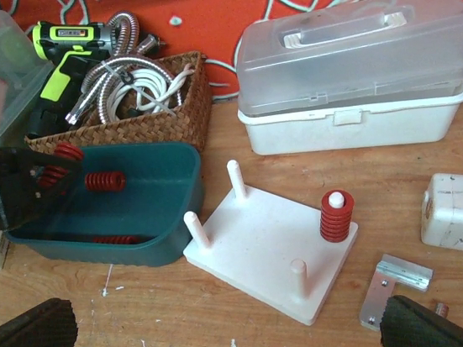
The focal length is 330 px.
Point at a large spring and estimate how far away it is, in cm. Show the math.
Location: (337, 202)
Edge pixels: (321, 214), (350, 217)
Size in pixels = √((350 − 321)² + (217 − 214)²) = 29 px
Real size ≈ 2.7 cm
Distance = focal length × real size ÷ size in pixels = 330 × 2.7 ÷ 29 = 30.7 cm
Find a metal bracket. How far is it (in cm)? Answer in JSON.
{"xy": [392, 270], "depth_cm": 30.9}
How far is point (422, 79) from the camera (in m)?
0.349
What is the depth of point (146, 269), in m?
0.392
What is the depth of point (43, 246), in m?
0.372
